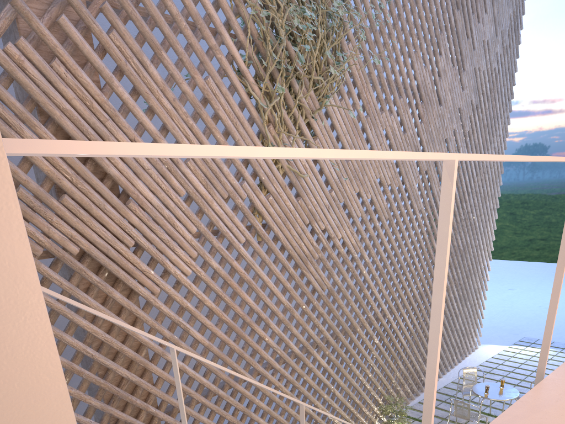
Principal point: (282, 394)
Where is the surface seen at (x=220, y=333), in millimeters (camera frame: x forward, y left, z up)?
(2177, 295, 295)

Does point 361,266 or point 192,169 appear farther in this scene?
point 361,266

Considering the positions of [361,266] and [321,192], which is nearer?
[321,192]

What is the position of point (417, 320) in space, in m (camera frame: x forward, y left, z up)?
(4.09, -1.22, 0.67)

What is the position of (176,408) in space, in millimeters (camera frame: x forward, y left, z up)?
(2151, 501, -67)

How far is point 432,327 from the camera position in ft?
2.29

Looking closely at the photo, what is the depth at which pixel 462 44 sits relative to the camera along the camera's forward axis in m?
3.44

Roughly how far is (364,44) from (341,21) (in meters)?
0.22

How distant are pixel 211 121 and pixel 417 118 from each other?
1.96m

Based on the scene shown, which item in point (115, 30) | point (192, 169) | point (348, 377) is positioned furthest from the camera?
point (348, 377)

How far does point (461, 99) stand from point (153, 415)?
11.8 feet

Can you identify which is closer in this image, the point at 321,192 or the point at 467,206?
the point at 321,192

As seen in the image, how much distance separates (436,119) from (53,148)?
3.86 meters

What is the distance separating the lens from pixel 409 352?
13.0ft

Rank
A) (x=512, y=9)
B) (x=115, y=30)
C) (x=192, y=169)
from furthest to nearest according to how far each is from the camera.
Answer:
(x=512, y=9) → (x=192, y=169) → (x=115, y=30)

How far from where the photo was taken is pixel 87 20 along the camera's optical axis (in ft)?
4.71

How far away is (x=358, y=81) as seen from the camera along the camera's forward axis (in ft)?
8.43

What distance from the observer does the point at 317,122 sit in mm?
2382

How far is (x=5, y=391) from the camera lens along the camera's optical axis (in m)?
0.20

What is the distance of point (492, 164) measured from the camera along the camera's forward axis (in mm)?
4499

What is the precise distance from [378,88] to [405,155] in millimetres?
2746

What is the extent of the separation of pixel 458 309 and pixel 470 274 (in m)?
0.38

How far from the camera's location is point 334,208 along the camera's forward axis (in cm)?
266
